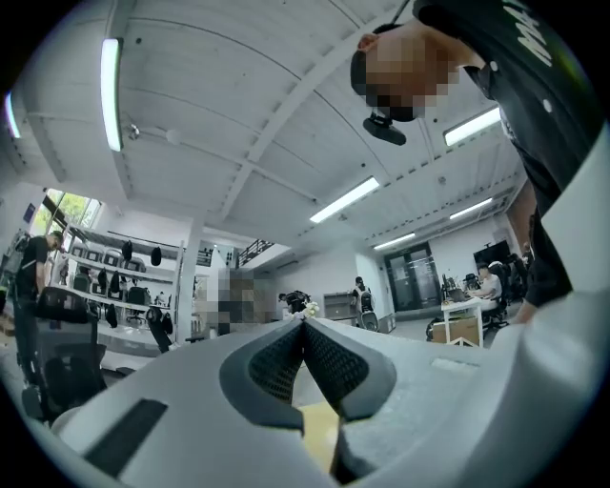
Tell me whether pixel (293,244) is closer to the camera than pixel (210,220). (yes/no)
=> no
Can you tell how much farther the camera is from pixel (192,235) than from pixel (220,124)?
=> about 1.11 m
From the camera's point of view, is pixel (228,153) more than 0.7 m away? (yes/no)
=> yes
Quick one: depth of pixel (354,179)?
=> about 2.17 m
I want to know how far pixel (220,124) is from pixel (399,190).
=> about 3.01 m
